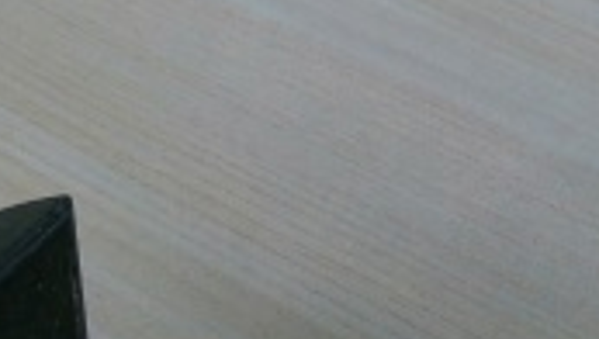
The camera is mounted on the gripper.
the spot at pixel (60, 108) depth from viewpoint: 0.16 m.
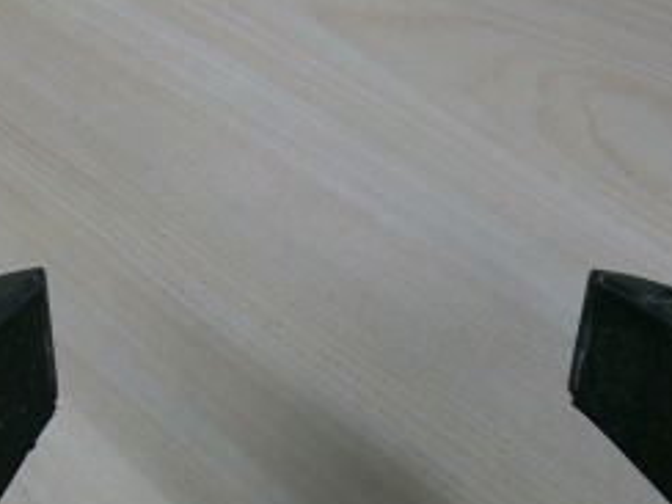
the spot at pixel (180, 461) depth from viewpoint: 0.14 m.
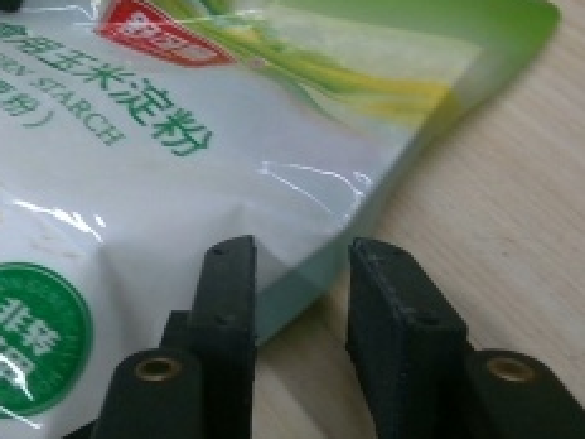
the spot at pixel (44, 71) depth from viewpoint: 0.11 m.
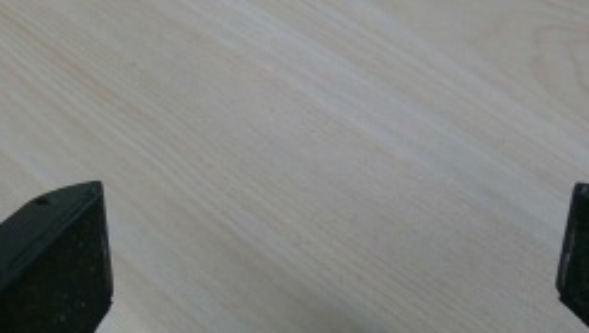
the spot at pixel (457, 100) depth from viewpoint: 0.18 m.
